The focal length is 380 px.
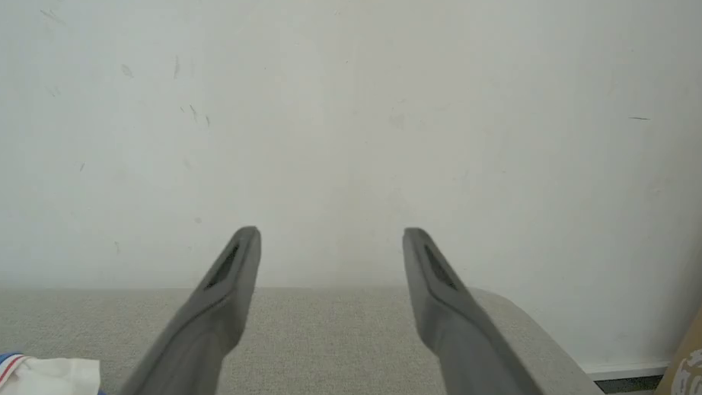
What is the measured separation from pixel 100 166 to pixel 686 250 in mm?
992

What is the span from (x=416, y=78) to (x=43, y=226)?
583 millimetres

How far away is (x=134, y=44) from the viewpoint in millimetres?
456

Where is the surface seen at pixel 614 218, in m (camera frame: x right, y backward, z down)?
(0.446, -0.648, 0.036)

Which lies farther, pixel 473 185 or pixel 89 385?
pixel 473 185

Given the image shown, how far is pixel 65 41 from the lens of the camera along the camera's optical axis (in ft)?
1.454

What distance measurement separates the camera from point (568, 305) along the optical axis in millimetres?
704

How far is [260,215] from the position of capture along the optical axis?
56.3cm

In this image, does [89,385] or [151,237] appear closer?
[89,385]

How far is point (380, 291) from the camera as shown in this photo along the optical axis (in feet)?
1.634

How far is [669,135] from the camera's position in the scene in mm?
603

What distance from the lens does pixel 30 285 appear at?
21.87 inches

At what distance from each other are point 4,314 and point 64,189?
0.195m

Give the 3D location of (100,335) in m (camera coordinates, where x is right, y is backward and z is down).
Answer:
(-0.248, -0.357, 0.137)

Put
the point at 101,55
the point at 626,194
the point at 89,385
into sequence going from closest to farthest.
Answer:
the point at 89,385
the point at 101,55
the point at 626,194

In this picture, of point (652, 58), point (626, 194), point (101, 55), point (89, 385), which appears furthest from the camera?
point (626, 194)

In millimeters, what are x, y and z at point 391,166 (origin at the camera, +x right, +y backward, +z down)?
(59, -562, -46)

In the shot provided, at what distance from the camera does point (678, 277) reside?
71.6cm

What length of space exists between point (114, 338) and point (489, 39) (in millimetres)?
571

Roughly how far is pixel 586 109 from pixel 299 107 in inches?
16.80

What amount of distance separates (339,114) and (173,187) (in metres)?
0.260

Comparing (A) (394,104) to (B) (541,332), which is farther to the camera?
(A) (394,104)

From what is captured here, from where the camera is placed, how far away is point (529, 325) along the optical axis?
471 mm
